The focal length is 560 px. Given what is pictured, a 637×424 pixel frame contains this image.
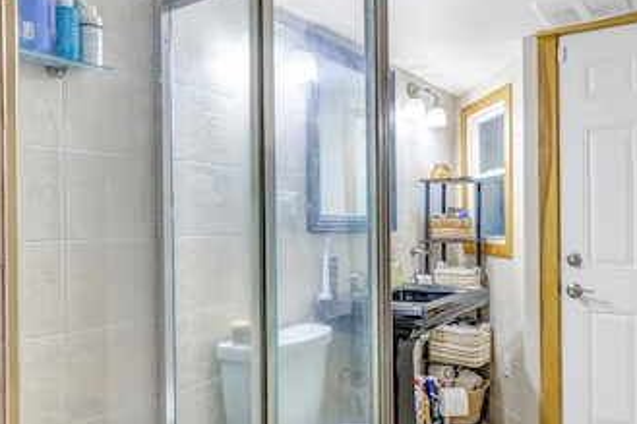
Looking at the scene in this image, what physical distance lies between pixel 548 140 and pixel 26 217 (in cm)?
209

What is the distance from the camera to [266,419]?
1216mm

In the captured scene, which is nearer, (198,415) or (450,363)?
(198,415)

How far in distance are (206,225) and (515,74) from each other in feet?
6.70

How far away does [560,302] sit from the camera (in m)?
2.48

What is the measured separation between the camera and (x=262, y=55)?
121 cm

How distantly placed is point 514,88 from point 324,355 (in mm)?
2095

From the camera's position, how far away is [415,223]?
3.36m

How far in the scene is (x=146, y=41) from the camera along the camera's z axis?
1.75 m

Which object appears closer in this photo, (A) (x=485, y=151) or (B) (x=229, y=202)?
(B) (x=229, y=202)

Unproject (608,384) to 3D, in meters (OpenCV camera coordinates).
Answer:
(1.31, 0.78, 2.34)

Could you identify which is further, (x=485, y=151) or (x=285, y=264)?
(x=485, y=151)

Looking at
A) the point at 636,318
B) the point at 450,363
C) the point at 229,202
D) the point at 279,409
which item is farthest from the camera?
the point at 450,363

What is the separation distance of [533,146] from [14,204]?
2.35 metres

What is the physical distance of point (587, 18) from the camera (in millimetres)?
2333

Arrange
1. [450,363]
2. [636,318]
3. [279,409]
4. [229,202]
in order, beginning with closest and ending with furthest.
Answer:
[279,409] < [229,202] < [636,318] < [450,363]

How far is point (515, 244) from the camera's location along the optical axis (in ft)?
10.0

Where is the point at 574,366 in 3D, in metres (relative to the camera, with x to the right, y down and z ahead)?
(1.19, 0.72, 2.43)

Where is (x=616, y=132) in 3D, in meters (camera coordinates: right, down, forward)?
(1.33, -0.35, 2.34)

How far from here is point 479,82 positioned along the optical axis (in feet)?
11.3

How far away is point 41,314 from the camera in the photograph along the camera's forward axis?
1519mm

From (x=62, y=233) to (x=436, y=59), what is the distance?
7.05 ft

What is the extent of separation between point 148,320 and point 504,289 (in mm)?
2160
